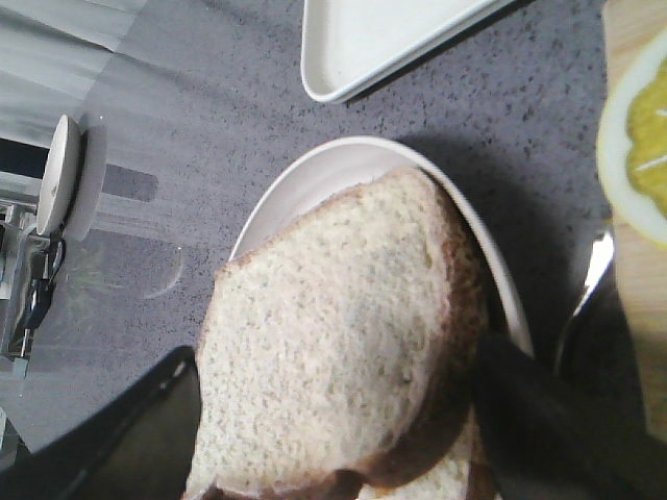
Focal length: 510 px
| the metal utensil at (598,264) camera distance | 0.133 m |
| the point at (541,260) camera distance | 0.157 m |
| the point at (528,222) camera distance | 0.163 m |
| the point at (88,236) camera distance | 0.703 m |
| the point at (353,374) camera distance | 0.143 m |
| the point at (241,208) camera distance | 0.331 m |
